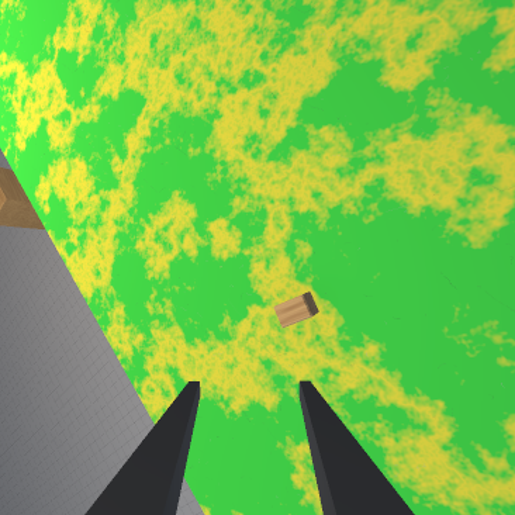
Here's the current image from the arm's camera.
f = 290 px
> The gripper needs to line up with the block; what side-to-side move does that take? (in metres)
0.038 right
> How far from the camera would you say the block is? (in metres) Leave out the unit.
0.237
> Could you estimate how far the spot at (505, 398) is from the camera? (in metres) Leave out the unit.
0.204
